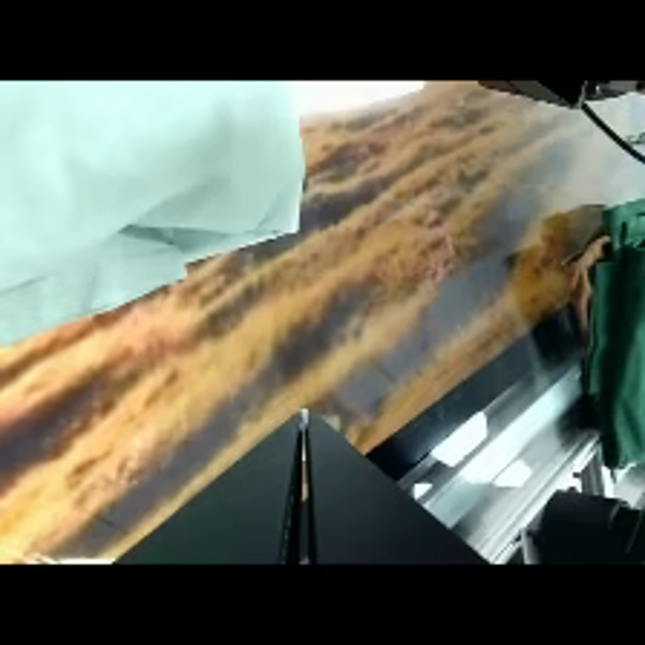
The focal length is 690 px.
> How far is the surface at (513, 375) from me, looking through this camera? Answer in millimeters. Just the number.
761
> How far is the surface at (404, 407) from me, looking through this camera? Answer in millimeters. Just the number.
619
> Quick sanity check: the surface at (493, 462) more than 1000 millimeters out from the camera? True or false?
False.
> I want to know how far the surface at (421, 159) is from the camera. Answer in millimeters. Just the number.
623
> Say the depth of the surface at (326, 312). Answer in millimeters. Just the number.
540
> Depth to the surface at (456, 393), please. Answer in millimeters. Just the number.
679
